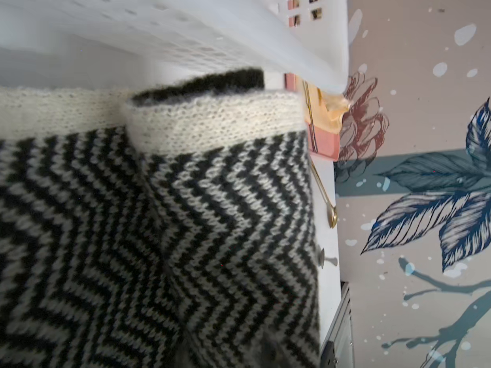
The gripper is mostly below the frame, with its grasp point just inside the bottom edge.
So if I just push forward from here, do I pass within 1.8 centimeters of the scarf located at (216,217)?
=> No.
